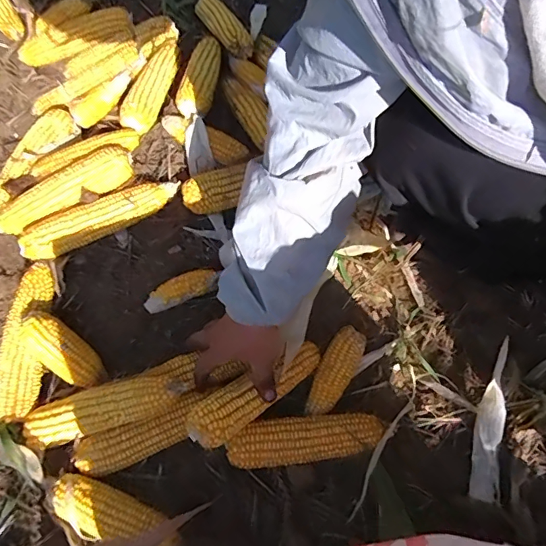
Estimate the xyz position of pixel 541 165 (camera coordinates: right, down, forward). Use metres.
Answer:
(0.162, -0.065, 0.275)

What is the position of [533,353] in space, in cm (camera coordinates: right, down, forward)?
(32.1, 9.9, 56.3)

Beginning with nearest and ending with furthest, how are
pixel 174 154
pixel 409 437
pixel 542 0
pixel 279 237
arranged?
1. pixel 542 0
2. pixel 279 237
3. pixel 409 437
4. pixel 174 154

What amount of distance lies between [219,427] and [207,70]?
1.727 ft

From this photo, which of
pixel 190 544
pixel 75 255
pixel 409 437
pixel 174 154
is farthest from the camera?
pixel 174 154

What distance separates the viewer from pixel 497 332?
573 millimetres

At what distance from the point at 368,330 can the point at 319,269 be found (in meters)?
0.187

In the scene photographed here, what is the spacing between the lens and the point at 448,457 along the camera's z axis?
0.530 m

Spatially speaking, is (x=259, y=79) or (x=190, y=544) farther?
(x=259, y=79)

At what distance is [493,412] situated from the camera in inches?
20.70

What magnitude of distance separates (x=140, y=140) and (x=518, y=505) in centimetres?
66.5

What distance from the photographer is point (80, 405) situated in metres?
0.515

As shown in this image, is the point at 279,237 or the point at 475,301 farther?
the point at 475,301

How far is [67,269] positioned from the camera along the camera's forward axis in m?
0.604

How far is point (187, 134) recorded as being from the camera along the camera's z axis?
0.657m

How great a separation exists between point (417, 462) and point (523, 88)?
0.427 m

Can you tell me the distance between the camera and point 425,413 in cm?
55.7

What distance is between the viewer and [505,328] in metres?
0.573

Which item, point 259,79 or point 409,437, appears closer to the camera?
point 409,437

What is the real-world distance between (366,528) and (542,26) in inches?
18.50

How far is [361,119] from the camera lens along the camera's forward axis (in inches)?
12.67

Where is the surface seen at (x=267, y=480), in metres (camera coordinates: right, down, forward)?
(-0.006, 0.236, 0.520)

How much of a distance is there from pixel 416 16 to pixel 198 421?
401mm
